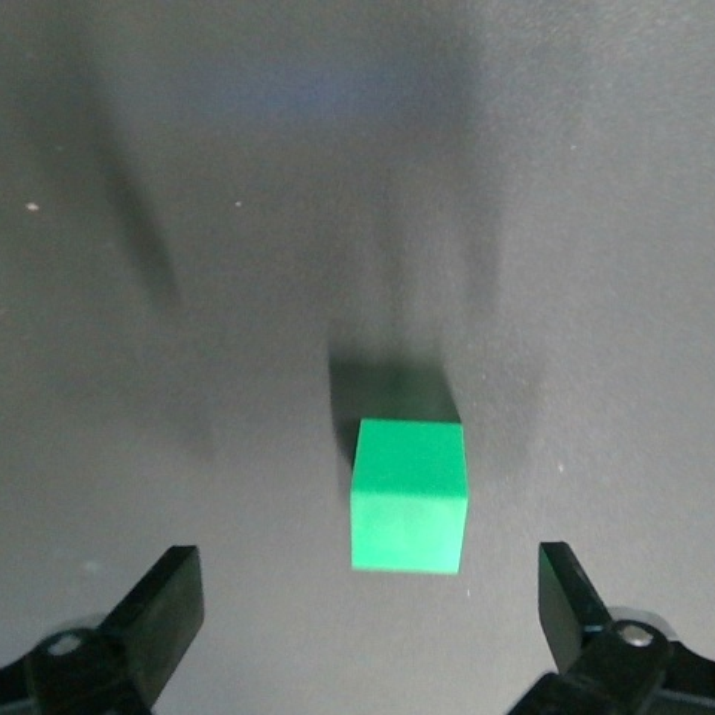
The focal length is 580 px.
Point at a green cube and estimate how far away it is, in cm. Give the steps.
Position in the image: (408, 483)
Endpoints: (405, 571), (412, 422)
Span in the image = sqrt((412 - 405)**2 + (571 - 422)**2) = 149 px
Physical span ~ 4.8 cm
Distance = focal length * physical span / span in the image = 580 * 4.8 / 149 = 18.7 cm
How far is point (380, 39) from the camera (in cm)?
13.5
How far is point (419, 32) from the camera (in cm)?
13.4
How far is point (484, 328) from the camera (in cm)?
17.7
